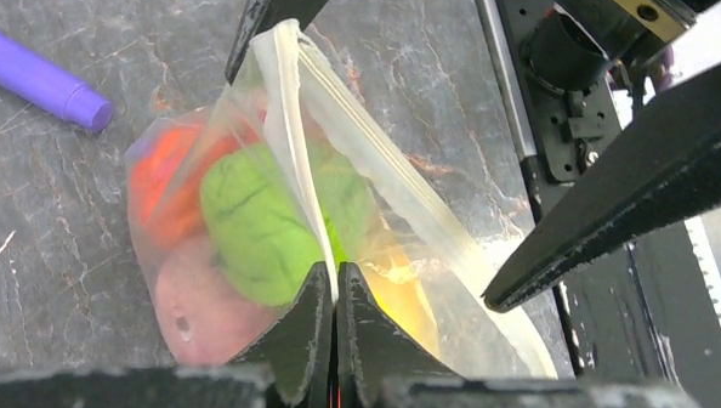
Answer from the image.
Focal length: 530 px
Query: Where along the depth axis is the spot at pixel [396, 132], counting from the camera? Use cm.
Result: Roughly 40.5 cm
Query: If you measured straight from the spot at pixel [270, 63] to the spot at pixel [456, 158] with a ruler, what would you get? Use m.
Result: Roughly 0.288 m
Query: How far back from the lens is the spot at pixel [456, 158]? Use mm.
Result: Roughly 405 mm
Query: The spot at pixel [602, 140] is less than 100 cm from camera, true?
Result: Yep
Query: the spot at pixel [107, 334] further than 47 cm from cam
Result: Nope
